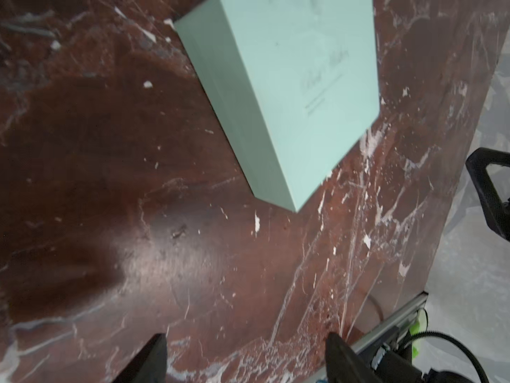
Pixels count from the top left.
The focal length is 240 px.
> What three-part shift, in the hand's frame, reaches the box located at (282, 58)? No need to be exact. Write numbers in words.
Right: sixteen millimetres, up: ninety-seven millimetres, forward: fifty-two millimetres
